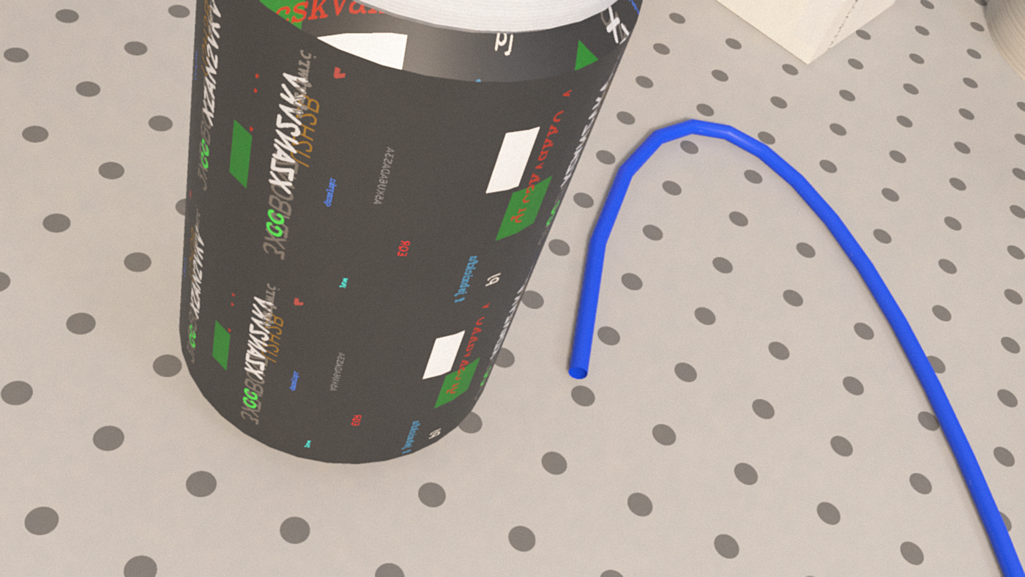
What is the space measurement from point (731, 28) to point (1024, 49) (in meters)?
0.125

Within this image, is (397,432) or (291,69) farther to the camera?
(397,432)

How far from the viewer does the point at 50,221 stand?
269 millimetres

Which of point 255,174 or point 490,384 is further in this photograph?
point 490,384

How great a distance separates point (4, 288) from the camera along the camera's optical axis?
0.253 m

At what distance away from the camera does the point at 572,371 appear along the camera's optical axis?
28.0 centimetres

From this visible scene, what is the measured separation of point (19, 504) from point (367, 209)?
10.3 centimetres

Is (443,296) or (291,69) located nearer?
(291,69)

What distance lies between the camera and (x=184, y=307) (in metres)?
0.235

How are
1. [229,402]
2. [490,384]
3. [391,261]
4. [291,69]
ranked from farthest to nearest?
1. [490,384]
2. [229,402]
3. [391,261]
4. [291,69]

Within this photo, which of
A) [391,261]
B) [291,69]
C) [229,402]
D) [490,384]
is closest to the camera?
[291,69]

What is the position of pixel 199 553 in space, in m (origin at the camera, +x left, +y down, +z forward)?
(0.064, 0.054, 0.225)

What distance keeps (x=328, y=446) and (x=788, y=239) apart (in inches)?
6.62

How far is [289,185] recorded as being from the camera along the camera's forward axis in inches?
7.12

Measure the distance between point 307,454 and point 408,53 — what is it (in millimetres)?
109

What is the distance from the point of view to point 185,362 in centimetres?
24.6

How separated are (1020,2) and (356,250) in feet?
1.164

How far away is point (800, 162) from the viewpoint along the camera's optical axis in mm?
363

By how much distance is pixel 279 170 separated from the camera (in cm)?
18.0

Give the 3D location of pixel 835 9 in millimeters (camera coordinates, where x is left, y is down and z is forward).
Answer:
(-113, -98, 384)

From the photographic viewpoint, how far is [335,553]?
0.762 ft

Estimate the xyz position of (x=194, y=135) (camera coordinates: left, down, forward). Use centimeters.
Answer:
(5.8, -2.8, 19.8)
